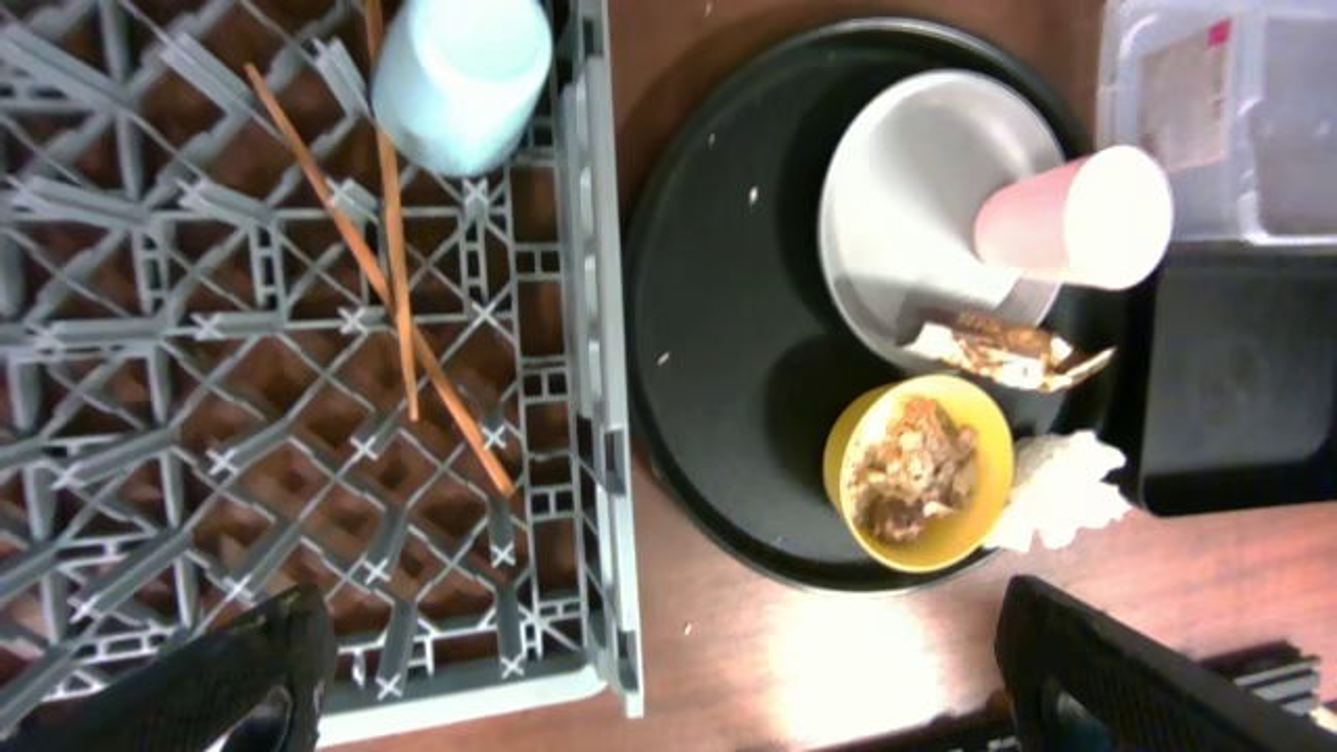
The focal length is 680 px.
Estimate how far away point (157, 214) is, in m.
0.319
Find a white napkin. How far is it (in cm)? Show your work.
Location: (1066, 500)
Edges: (1047, 435), (1060, 545)
Span in the image = √((1060 - 1047)² + (545 - 435)²) = 111 px
True span ≈ 7.1 cm
Depth = focal length · true span / span in the image = 680 · 7.1 / 111 = 43.5 cm
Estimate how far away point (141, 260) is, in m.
0.319
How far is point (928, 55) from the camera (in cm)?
42.6
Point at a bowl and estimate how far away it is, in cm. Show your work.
Location: (953, 533)
Edges: (844, 521), (1004, 418)
Span in the image = √((1004 - 844)² + (521 - 418)²) = 190 px
True span ≈ 11.8 cm
Depth = focal length · true span / span in the image = 680 · 11.8 / 190 = 42.2 cm
